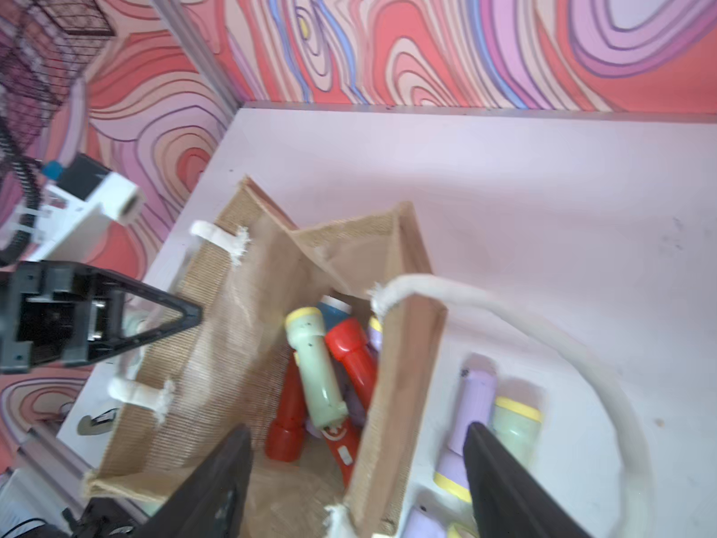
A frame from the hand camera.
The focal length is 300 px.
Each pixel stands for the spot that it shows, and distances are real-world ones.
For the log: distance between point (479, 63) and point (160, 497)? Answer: 62.4 centimeters.
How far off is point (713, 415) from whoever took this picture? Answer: 30.1 centimeters.
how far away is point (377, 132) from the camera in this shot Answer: 58.7 centimeters.
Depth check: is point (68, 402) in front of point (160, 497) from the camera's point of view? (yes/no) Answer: No.
